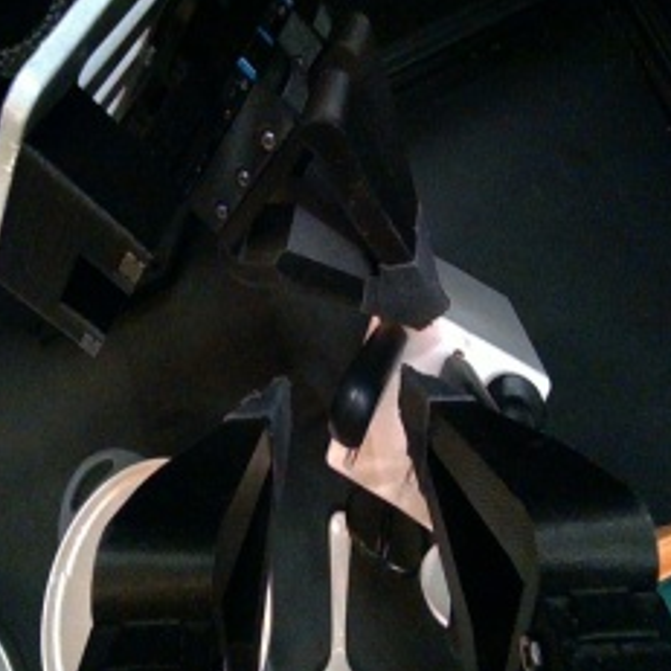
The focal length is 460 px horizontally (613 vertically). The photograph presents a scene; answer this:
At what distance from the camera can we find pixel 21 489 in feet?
0.97

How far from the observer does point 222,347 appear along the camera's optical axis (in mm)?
323

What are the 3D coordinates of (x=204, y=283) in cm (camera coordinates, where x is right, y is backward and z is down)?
(-9.7, -33.5, -2.9)

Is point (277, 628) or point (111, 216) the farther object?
point (277, 628)

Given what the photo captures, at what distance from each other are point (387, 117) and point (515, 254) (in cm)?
24.8

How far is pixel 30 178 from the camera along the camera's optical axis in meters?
0.08

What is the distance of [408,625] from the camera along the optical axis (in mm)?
282

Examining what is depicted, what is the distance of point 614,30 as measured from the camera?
402 mm

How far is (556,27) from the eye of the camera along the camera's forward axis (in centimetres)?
40.2

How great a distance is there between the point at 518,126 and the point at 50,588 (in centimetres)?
40.2

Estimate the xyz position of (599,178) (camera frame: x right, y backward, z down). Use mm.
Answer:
(210, -365, -94)

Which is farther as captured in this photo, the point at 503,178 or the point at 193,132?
the point at 503,178

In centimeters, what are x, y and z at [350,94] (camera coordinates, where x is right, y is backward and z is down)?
(0.4, -11.6, -4.6)

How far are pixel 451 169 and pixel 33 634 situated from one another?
1.239 ft

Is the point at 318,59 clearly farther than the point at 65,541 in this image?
No

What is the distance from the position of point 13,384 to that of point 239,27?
0.30 meters

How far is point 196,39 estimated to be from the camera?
0.370 feet

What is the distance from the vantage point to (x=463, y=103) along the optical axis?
380mm

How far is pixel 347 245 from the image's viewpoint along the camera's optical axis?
0.15 metres

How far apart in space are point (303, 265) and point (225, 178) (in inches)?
1.25

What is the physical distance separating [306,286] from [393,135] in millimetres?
43

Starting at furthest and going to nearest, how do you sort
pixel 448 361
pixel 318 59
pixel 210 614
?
pixel 448 361 → pixel 318 59 → pixel 210 614

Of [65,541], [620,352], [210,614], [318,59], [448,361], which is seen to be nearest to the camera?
[210,614]
